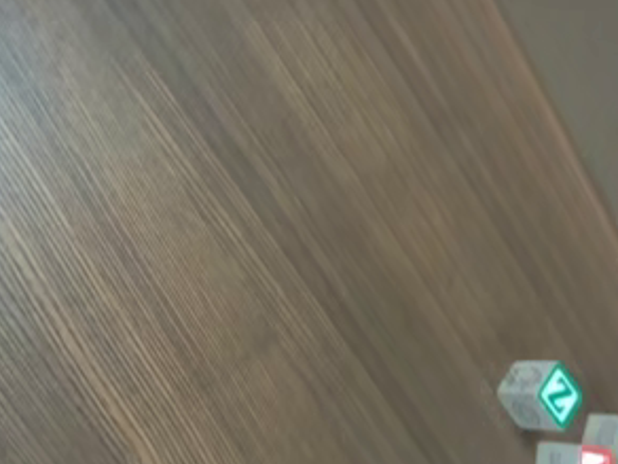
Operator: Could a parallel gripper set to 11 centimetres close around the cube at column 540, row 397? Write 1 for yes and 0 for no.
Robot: 1
